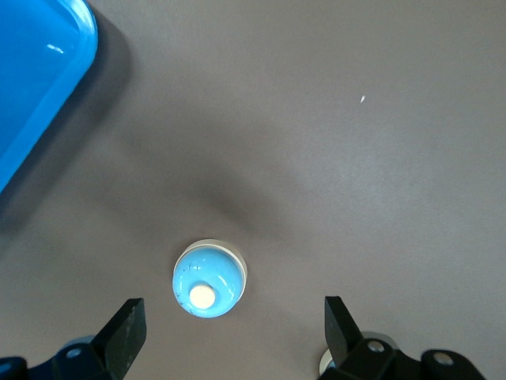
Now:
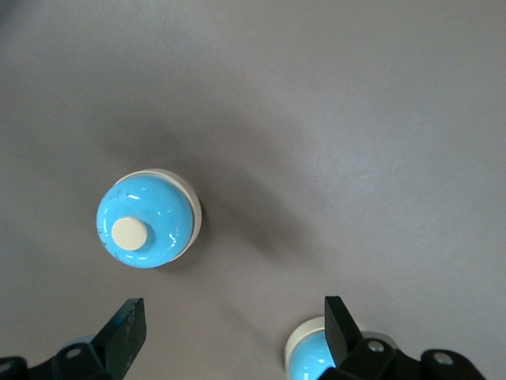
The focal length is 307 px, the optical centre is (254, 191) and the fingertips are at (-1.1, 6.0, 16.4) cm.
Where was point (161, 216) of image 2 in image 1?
[221, 278]
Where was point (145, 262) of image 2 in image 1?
[217, 313]
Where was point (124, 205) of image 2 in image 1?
[194, 275]
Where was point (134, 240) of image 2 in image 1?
[206, 301]
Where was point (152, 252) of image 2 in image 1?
[220, 306]
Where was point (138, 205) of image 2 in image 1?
[204, 273]
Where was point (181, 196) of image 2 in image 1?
[231, 259]
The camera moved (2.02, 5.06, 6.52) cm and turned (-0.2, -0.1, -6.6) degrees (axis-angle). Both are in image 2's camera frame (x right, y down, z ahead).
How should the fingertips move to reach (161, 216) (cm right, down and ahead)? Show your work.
Same point in image 1: (221, 278)
Lens distortion: small
Without the rotation = (221, 278) rotated by (0.2, 0.1, 6.6) degrees = (212, 272)
Parallax in y = 272 - 216 = 56 px
Pixels from centre = 272 - 191 = 81 px
Depth = (focal length * move down - pixels from centre * move ahead) / parallax = (307 * 5.06 - 81 * 6.52) / 56 = (1553.42 - 528.12) / 56 = 1025.3 / 56 = 18.3 cm
Right of the camera = (x - centre x) * depth / focal length = (161 - 254) * 18.3 / 307 = -5.5 cm
Down from the camera = (y - centre y) * depth / focal length = (216 - 191) * 18.3 / 307 = 1.5 cm
Offset = (right, down, depth) - fingertips = (-5.5, 1.5, 18.3) - (-1.1, 6.0, 16.4) = (-4.4, -4.5, 1.9) cm
Would closing now pinch that exact spot? no
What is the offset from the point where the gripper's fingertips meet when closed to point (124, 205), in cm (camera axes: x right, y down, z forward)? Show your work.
Same point in image 1: (194, 275)
Lens distortion: small
Without the rotation = (194, 275) rotated by (0.2, 0.1, 6.6) degrees = (185, 266)
Parallax in x = 185 - 124 = 61 px
Pixels from centre = 185 - 254 = -69 px
Depth = (focal length * move right - pixels from centre * move ahead) / parallax = (307 * 2.02 - (-69) * 6.52) / 61 = (620.14 - (-449.88)) / 61 = 1070.02 / 61 = 17.5 cm
Right of the camera = (x - centre x) * depth / focal length = (124 - 254) * 17.5 / 307 = -7.4 cm
Down from the camera = (y - centre y) * depth / focal length = (205 - 191) * 17.5 / 307 = 0.8 cm
Offset = (right, down, depth) - fingertips = (-7.4, 0.8, 17.5) - (-1.1, 6.0, 16.4) = (-6.3, -5.2, 1.1) cm
Would closing now pinch that exact spot? no
